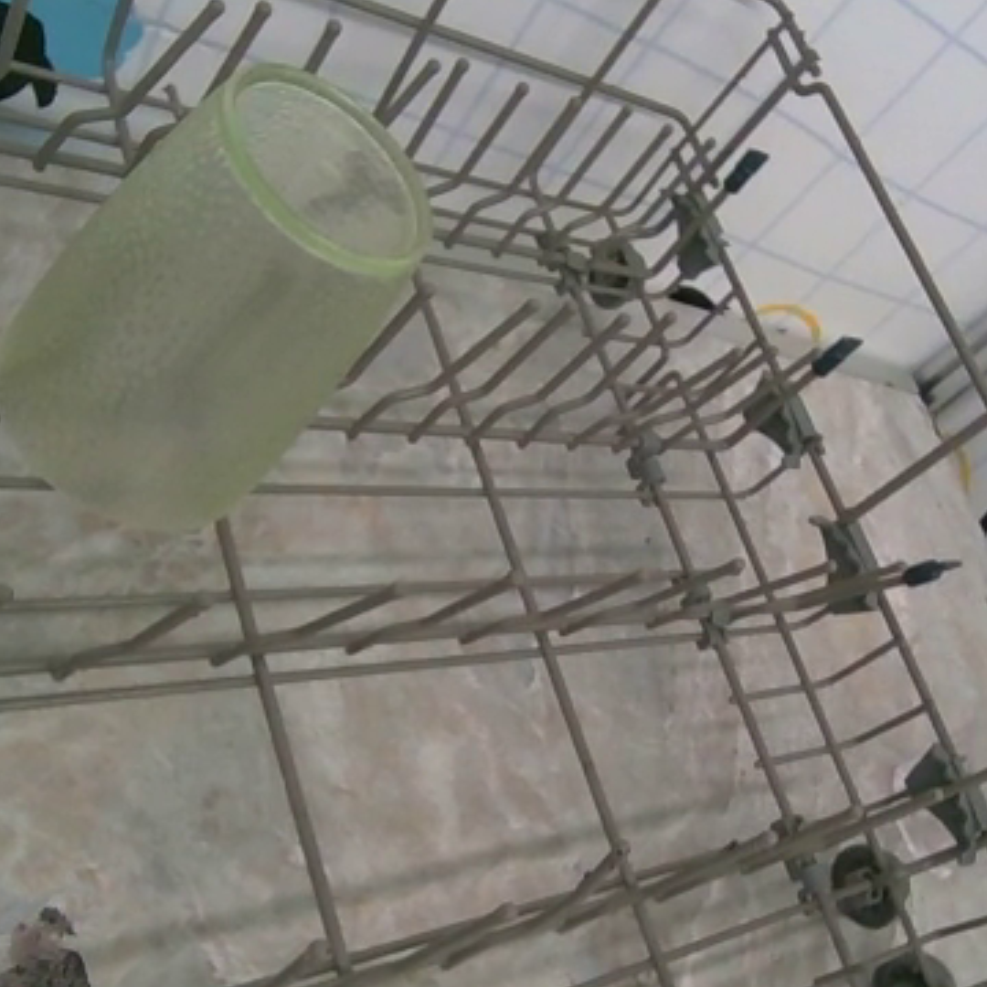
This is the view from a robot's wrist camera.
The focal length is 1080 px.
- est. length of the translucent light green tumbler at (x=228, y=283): 12.9cm
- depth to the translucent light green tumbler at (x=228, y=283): 24.7cm
